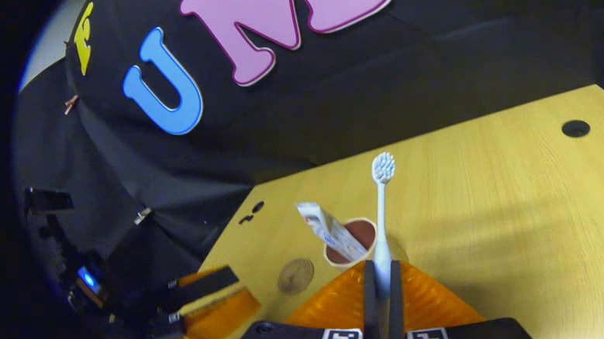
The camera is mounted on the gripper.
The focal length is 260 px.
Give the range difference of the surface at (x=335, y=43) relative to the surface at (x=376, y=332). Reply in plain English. Along the optical axis, the surface at (x=335, y=43) is offset behind the surface at (x=376, y=332) by 323 mm.
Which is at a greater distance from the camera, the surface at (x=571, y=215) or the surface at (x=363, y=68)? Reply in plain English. When the surface at (x=571, y=215) and the surface at (x=363, y=68) are compared by camera distance, the farther is the surface at (x=363, y=68).
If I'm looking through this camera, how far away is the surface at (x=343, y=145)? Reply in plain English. The camera sees the surface at (x=343, y=145) at a depth of 607 mm.
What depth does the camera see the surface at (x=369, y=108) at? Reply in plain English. Relative to the camera, the surface at (x=369, y=108) sits at a depth of 490 mm.
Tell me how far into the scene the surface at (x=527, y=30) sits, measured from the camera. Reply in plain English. The surface at (x=527, y=30) appears at a camera distance of 224 mm.
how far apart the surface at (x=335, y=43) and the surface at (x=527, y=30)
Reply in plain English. The direct distance between the surface at (x=335, y=43) and the surface at (x=527, y=30) works out to 356 mm.
